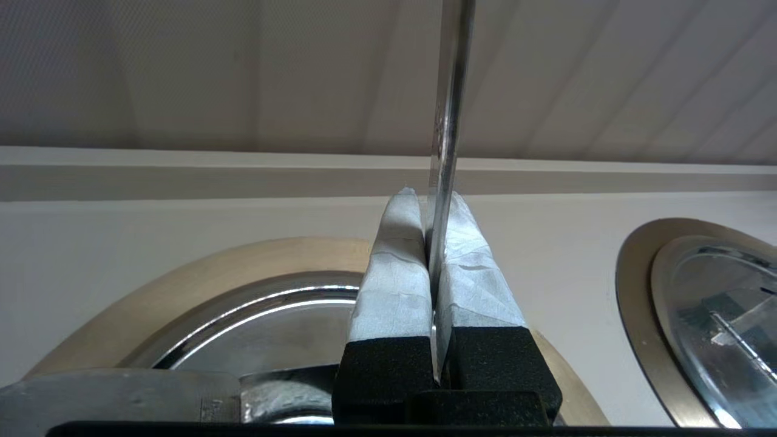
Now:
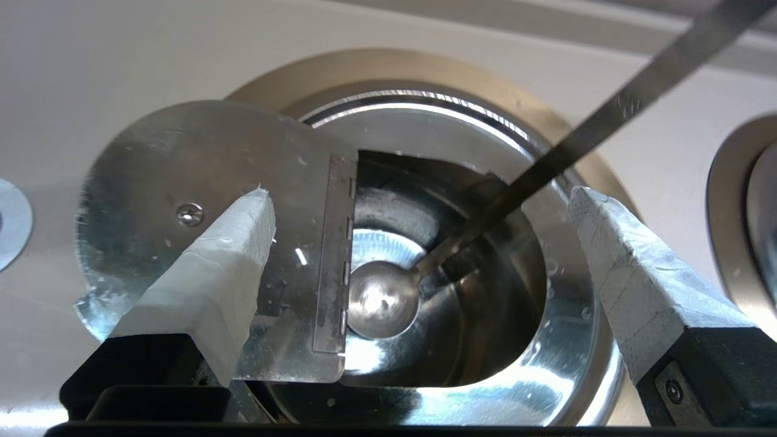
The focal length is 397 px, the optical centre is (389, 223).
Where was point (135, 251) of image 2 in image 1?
out of view
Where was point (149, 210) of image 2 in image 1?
out of view
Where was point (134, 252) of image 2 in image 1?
out of view
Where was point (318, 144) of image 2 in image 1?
[183, 387]
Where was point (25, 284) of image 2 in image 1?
out of view
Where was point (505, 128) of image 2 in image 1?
hidden
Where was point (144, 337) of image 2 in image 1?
on the gripper
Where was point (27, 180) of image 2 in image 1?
out of view
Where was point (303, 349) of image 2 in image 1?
out of view
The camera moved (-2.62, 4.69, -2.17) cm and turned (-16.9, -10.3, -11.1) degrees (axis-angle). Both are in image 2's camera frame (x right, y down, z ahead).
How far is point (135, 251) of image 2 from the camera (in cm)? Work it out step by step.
In image 1: out of view, so can't triangulate
Estimated depth: about 15.8 cm
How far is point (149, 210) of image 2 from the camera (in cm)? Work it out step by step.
In image 1: out of view, so can't triangulate
Estimated depth: about 16.6 cm
